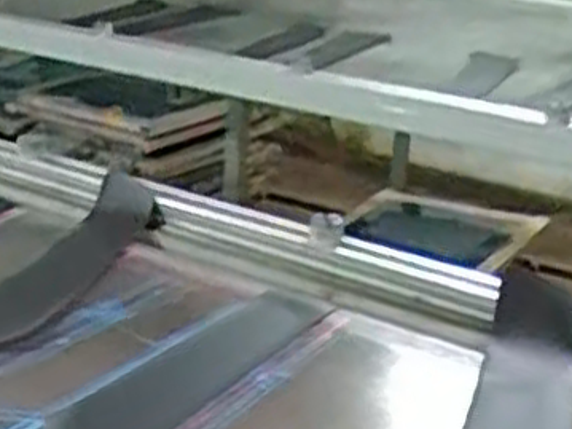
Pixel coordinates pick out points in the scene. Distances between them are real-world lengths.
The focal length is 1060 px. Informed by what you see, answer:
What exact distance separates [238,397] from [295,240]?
0.956ft

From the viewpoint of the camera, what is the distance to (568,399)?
969mm

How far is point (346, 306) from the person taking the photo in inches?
44.05

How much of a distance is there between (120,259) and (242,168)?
1.235 metres

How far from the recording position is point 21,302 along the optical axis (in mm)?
1061

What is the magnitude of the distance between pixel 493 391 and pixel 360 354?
0.127 meters

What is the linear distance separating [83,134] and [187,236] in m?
1.300

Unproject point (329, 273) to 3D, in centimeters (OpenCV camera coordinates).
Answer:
(4.7, 6.6, 118.9)

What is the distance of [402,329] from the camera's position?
3.534 feet

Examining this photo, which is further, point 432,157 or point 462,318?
point 432,157

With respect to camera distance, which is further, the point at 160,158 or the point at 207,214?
the point at 160,158

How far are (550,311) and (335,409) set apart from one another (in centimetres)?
26.1

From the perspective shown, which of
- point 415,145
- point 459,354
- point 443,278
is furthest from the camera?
point 415,145

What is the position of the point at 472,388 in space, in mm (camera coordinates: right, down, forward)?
(169, 159, 985)

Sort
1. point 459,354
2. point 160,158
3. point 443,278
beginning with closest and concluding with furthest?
point 459,354 < point 443,278 < point 160,158

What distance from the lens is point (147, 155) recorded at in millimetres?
2259

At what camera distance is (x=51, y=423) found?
2.962 feet

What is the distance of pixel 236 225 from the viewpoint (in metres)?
1.225

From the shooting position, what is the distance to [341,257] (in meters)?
1.198

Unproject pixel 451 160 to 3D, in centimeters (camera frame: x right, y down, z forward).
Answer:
(41.1, -13.3, 272.8)

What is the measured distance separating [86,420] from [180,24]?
4.161ft

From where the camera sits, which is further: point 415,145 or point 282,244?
point 415,145

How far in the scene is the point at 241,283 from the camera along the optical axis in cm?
116.5
